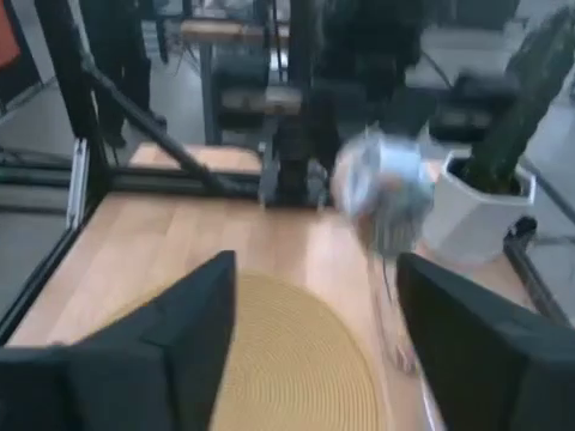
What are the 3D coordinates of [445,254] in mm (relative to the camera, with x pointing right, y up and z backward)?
(251, -62, -623)

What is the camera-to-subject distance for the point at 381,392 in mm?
453

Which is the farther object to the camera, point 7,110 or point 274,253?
point 7,110

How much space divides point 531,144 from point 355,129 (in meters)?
3.303

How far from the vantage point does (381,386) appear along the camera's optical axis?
1.508ft

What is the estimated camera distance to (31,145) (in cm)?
251.3

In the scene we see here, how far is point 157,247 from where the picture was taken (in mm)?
622

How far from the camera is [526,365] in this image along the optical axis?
0.059 metres

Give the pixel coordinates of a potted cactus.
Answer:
(521, 97)

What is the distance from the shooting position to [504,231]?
587 mm

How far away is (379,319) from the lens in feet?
1.756

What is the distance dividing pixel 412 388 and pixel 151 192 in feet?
1.796

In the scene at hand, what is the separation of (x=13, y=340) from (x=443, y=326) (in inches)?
22.17

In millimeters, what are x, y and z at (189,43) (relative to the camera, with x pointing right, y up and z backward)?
(-447, 785, -1757)

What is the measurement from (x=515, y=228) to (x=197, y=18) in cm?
171.0

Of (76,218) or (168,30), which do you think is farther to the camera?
(168,30)

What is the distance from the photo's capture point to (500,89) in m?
0.232

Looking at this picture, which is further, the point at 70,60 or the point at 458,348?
the point at 70,60
